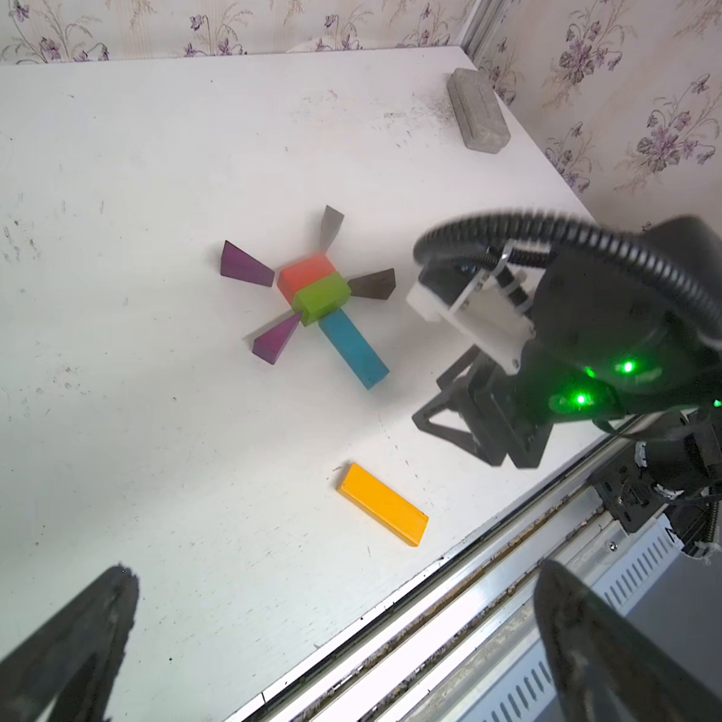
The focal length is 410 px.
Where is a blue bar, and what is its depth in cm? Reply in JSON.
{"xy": [349, 342], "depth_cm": 46.3}
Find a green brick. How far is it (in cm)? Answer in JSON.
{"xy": [320, 299], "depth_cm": 44.9}
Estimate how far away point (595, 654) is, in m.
0.07
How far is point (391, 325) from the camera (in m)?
0.49
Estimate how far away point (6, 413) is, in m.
0.35
